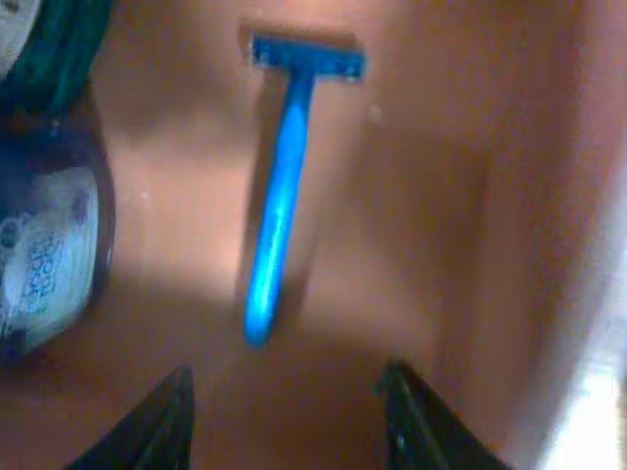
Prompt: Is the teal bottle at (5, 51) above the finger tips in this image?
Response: yes

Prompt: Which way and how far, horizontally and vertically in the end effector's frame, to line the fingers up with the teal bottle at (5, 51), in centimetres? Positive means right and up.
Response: [-8.2, 6.8]

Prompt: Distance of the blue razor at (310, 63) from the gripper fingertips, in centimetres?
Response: 11.6

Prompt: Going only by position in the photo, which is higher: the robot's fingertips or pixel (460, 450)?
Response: the robot's fingertips

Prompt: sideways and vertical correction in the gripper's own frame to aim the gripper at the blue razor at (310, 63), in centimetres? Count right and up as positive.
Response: [1.3, 6.3]

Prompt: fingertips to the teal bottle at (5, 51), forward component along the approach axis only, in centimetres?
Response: 6.8

